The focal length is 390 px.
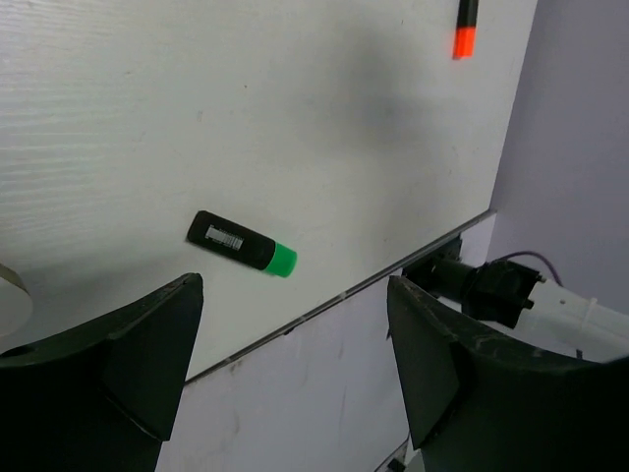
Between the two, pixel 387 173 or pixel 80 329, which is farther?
pixel 387 173

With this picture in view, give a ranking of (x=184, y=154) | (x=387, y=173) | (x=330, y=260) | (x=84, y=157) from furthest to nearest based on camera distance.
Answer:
1. (x=387, y=173)
2. (x=330, y=260)
3. (x=184, y=154)
4. (x=84, y=157)

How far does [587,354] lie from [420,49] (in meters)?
0.407

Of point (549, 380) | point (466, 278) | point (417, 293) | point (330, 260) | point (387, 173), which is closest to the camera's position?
point (549, 380)

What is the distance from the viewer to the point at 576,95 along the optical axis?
2.159 ft

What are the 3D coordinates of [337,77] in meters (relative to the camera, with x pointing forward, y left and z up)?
(0.328, -0.026, 0.139)

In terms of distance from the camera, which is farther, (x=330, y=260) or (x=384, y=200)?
(x=384, y=200)

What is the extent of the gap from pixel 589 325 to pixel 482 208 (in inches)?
12.93

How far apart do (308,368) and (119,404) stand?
365 mm

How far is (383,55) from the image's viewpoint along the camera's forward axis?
366 millimetres

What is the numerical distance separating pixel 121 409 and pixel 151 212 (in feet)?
0.567

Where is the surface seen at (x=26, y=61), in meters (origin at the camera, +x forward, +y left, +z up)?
(0.174, 0.128, 0.081)

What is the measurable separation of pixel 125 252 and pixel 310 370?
27.1cm

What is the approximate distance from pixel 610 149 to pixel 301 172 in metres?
0.621

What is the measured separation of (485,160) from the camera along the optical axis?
2.198 ft

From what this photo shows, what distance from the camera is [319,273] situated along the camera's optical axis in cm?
39.8

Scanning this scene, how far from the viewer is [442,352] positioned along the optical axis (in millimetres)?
87

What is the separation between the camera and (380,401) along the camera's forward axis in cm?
64.2

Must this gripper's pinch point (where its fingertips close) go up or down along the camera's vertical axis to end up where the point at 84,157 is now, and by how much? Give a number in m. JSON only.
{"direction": "up", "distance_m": 0.060}

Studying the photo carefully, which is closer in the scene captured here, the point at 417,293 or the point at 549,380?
the point at 549,380

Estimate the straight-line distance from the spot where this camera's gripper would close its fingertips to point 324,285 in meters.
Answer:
0.266

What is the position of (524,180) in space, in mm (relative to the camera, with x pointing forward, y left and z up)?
(751, -426, 116)

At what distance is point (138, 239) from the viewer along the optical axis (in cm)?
23.9

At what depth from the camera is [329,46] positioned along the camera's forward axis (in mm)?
310

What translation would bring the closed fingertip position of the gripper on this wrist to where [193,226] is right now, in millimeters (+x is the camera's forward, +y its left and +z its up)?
(113, 72, 26)

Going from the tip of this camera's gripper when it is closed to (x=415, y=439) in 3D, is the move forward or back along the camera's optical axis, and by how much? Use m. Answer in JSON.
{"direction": "back", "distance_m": 0.038}

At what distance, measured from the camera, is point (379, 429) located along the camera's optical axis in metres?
0.685
